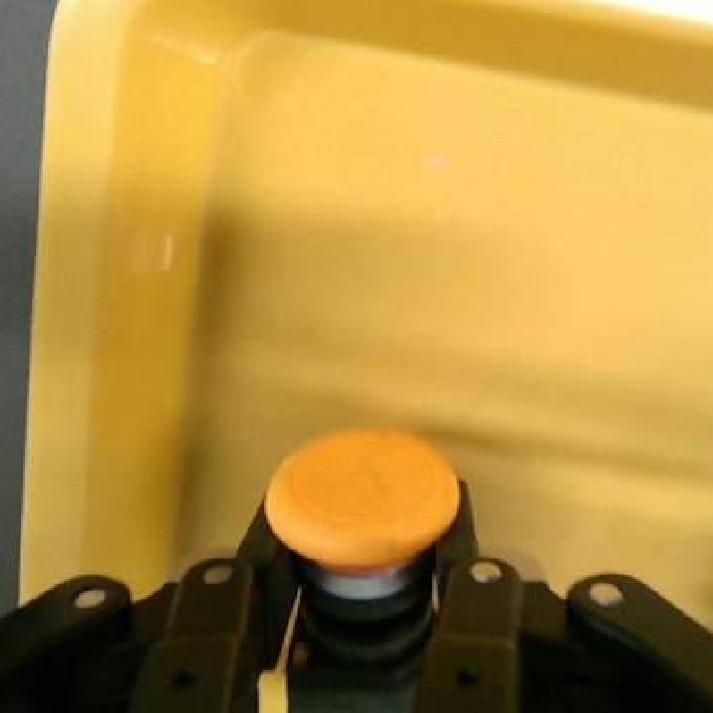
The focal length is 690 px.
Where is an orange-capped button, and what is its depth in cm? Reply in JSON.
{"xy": [360, 499], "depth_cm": 12.6}
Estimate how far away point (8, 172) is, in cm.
17.1
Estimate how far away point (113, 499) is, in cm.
15.8
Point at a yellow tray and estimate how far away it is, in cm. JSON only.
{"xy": [590, 211], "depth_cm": 15.9}
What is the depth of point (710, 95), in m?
0.15
